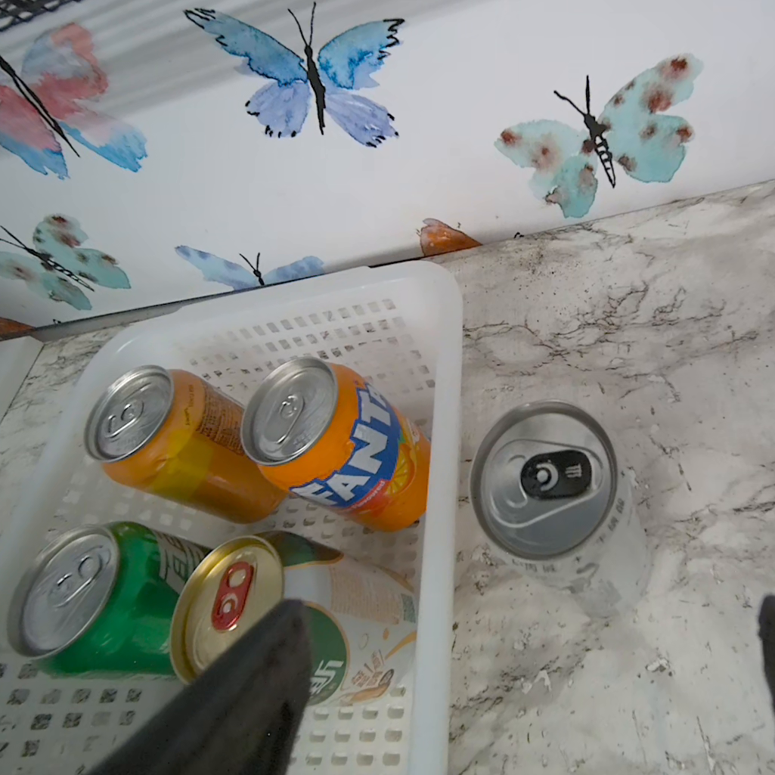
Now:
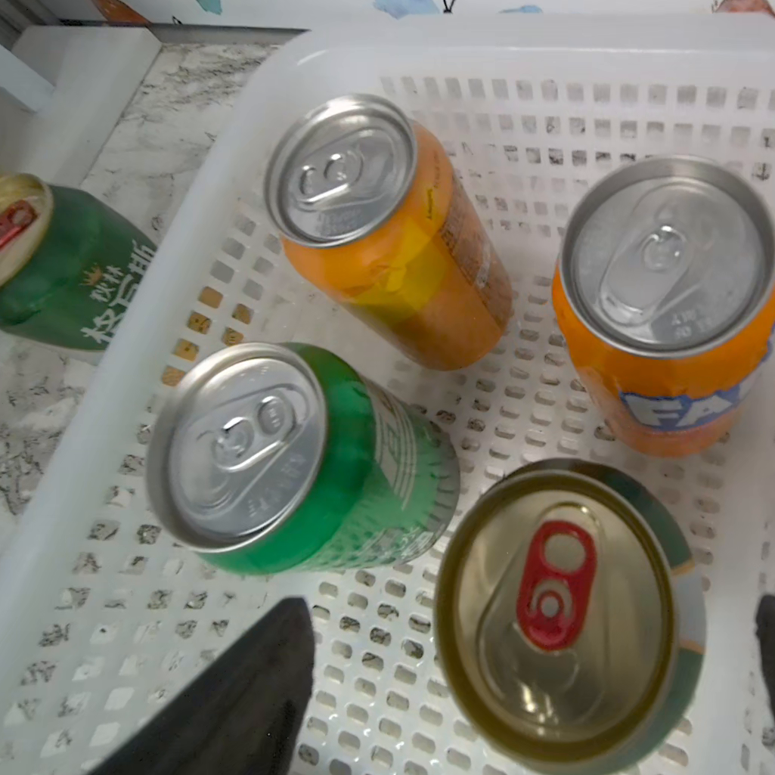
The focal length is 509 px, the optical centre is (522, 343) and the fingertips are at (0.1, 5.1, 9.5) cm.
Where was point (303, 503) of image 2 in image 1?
[101, 614]
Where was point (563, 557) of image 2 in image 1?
[236, 579]
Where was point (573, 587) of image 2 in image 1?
[239, 592]
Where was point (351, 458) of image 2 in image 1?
[140, 581]
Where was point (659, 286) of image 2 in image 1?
[287, 427]
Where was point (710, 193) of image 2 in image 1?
[309, 373]
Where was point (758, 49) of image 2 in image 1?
[364, 285]
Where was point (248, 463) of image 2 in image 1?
[70, 598]
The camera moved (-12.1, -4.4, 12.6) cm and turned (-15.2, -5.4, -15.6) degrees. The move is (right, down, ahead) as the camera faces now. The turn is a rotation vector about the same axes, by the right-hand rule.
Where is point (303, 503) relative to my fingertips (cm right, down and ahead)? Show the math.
Match in image 1: (101, 614)
Lens distortion: small, but non-square pixels can throw off triangulation
Depth by eye ≈ 13.0 cm
Right of the camera ≈ -5.6 cm
Down from the camera ≈ 3.8 cm
From the fingertips = (right, down, depth) - fingertips = (-5.6, 3.8, 13.0) - (0.1, 5.1, 9.5) = (-5.7, -1.3, 3.5) cm
Between the fingers? no
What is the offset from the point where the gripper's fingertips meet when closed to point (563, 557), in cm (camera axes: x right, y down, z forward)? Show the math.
Match in image 1: (236, 579)
Lens distortion: small
With the camera's turn undone = (236, 579) rotated by (15.2, 5.4, 15.6) degrees = (281, 356)
Shift in x = 281 - 563 = -282 px
Pixels from centre = 281 - 522 = -241 px
Depth = (focal length · move right - pixels from centre · move ahead) / shift = (509 · (-12.1) - (-241) · 12.6) / (-282) = (-6158.9 - (-3036.6)) / (-282) = -3122.3 / (-282) = 11.1 cm
Right of the camera ≈ 0.9 cm
Down from the camera ≈ 4.3 cm
From the fingertips = (right, down, depth) - fingertips = (0.9, 4.3, 11.1) - (0.1, 5.1, 9.5) = (0.8, -0.8, 1.6) cm
Between the fingers? no
